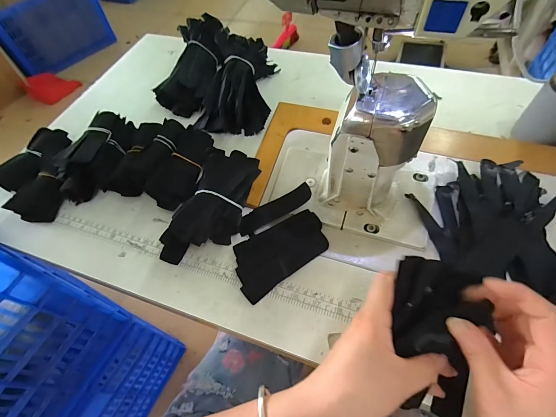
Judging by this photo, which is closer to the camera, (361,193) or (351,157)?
(351,157)

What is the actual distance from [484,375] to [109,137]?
19.81 inches

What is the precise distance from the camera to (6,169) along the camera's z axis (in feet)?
1.47

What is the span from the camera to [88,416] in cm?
68.7

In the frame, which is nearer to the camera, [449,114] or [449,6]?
[449,6]

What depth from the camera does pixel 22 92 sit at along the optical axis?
5.286ft

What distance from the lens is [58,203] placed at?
429 mm

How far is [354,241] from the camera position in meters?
0.36

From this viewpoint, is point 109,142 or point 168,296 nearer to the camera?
point 168,296

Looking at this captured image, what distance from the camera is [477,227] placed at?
1.088 ft

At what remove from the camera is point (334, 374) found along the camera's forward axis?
9.11 inches

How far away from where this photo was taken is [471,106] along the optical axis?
482 millimetres

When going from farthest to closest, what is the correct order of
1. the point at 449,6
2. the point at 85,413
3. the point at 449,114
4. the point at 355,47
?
1. the point at 85,413
2. the point at 449,114
3. the point at 355,47
4. the point at 449,6

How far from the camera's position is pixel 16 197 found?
416 millimetres

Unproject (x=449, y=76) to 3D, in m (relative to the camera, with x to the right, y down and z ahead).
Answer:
(0.302, -0.233, 0.525)

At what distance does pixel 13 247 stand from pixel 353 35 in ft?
1.65

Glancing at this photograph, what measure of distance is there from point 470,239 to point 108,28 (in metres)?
2.37

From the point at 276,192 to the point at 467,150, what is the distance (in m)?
0.27

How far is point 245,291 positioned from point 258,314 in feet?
0.10

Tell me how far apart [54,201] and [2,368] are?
0.28 m

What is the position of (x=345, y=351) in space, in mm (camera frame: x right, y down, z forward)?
(54, 115, 239)

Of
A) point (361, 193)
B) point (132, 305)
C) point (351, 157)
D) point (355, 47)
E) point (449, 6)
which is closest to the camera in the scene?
point (449, 6)

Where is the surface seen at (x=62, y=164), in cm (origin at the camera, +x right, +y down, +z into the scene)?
(-29.2, -6.0, 40.4)
